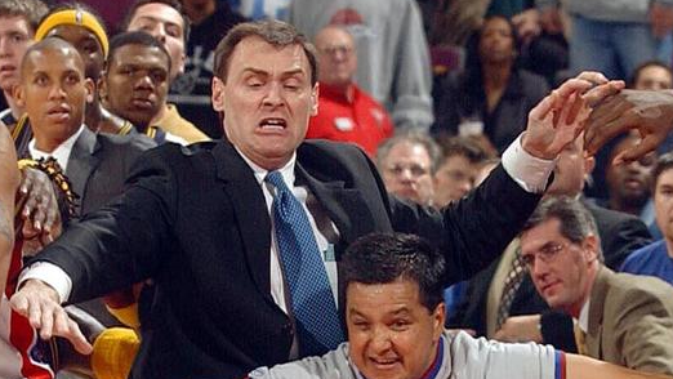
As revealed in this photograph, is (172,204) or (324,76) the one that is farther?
(324,76)

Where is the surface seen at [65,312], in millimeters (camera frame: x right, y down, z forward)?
(-656, 297, 9765)

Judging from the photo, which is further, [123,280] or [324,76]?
[324,76]

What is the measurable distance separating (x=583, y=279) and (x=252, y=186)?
383 cm

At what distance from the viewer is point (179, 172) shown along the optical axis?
11012 mm

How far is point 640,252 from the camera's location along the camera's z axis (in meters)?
16.1

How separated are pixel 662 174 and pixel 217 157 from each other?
5.05 metres

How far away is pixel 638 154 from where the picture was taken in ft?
34.2

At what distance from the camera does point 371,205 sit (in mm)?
11292

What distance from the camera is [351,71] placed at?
781 inches

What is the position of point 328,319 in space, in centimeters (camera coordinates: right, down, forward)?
(-2, 35, 1101)

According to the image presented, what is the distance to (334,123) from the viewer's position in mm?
19691

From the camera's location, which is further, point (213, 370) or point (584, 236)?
point (584, 236)

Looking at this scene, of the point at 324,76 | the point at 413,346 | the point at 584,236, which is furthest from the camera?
the point at 324,76

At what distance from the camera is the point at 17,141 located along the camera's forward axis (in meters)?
14.5

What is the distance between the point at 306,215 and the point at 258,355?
0.46 metres

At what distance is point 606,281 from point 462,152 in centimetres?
362

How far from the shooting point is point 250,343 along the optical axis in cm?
1078

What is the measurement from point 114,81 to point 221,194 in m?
4.60

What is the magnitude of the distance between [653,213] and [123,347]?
8982 millimetres

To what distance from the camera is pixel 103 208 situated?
432 inches

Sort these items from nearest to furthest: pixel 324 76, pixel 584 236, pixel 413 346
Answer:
pixel 413 346 → pixel 584 236 → pixel 324 76

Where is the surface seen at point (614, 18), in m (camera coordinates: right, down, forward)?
(1.54, -0.95, 22.64)
